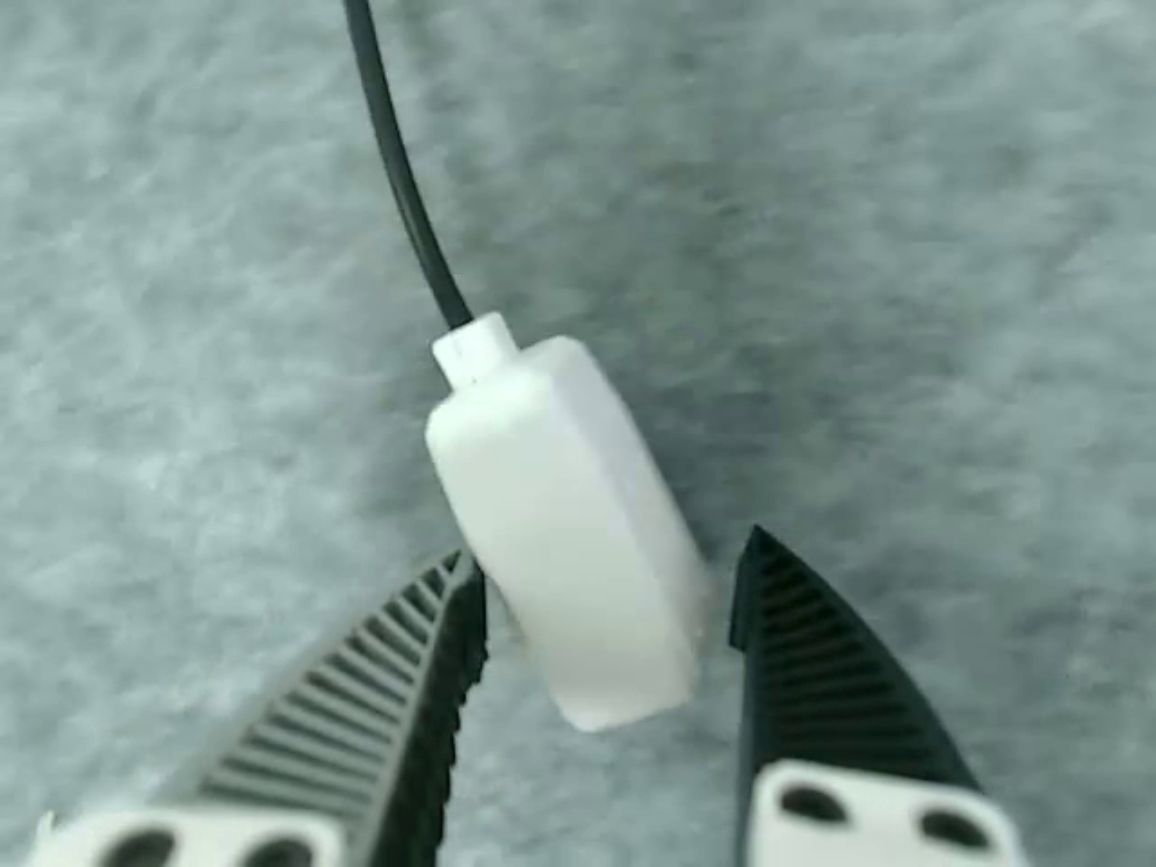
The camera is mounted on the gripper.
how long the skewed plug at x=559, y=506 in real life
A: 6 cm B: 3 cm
A

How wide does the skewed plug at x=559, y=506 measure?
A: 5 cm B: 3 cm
B

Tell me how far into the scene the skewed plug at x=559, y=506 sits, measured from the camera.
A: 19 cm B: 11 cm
B

